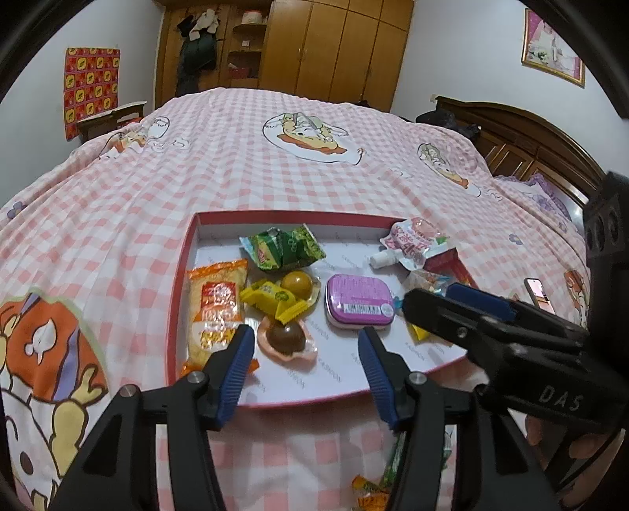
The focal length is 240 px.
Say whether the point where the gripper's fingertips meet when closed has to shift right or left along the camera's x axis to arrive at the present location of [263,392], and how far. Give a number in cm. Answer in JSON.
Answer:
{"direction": "left", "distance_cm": 2.6}

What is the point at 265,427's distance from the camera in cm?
12.6

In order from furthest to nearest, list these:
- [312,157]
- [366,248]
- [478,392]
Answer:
1. [312,157]
2. [366,248]
3. [478,392]

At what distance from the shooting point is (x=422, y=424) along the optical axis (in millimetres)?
53

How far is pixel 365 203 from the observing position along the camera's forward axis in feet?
1.16

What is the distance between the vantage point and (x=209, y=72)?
213.8cm

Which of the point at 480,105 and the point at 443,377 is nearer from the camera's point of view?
the point at 443,377

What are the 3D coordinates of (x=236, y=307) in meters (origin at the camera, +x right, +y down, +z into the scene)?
(-0.046, 0.026, 0.156)

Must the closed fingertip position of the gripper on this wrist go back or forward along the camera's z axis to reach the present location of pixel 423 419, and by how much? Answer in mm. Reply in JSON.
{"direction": "back", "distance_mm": 75}

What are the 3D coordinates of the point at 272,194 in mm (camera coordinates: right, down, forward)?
(-45, -104, 323)

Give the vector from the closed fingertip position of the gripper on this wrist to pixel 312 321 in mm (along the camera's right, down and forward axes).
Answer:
(7, 7, 55)

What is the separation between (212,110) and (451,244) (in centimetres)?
72.1

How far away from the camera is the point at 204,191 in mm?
285

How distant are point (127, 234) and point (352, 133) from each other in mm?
711

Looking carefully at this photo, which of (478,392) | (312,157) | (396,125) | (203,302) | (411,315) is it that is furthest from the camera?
(396,125)

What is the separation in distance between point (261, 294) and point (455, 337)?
12.6 cm

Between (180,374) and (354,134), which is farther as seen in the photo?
(354,134)

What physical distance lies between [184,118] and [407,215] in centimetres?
64.6

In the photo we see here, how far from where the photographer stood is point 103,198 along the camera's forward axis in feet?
0.83

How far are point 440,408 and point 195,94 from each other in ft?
3.76

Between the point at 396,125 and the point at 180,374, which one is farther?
the point at 396,125

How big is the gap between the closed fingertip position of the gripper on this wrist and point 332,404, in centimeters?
6.1

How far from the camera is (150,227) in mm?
217

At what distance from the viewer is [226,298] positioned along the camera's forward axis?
159 mm

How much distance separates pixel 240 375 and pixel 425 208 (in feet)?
1.32

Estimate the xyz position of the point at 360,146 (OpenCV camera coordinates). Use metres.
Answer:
(0.166, -0.363, 0.634)

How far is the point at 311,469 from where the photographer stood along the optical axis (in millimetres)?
112
